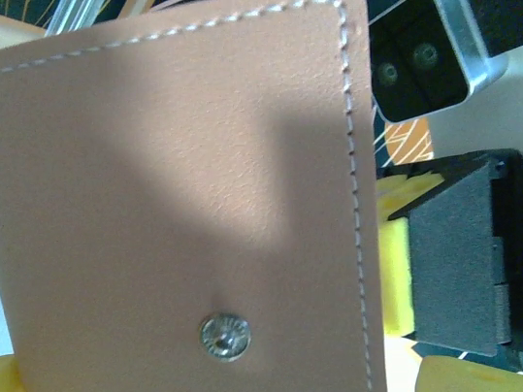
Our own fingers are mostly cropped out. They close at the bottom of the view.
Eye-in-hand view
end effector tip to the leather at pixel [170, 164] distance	5.5 cm.
